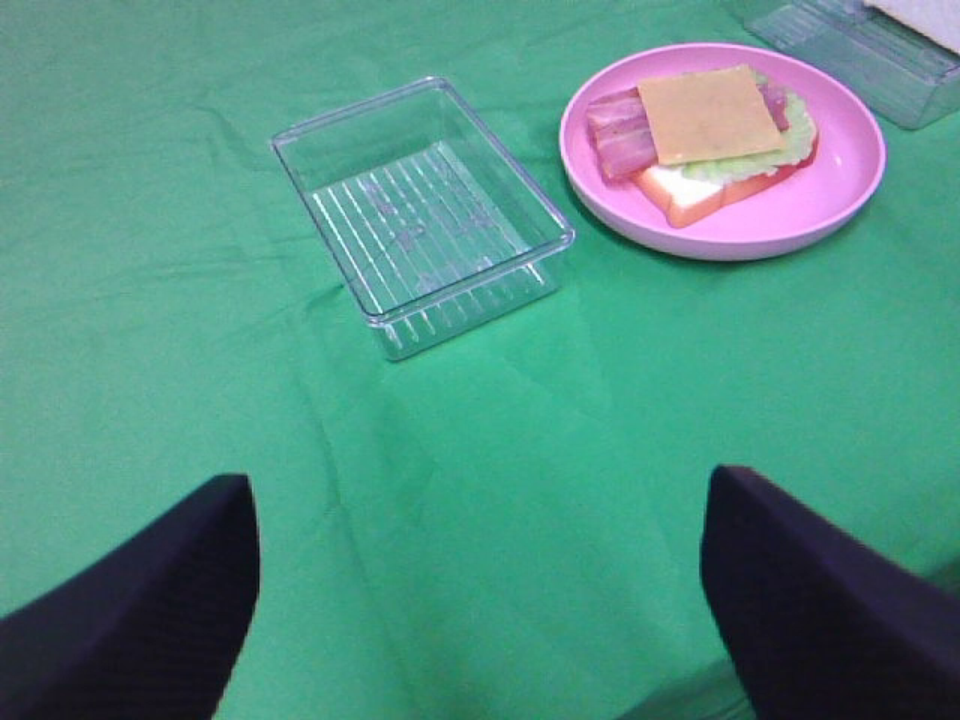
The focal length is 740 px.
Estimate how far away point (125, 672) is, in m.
0.078
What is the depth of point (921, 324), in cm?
43.3
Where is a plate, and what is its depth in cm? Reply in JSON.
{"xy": [785, 218], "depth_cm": 48.6}
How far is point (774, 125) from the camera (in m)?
0.500
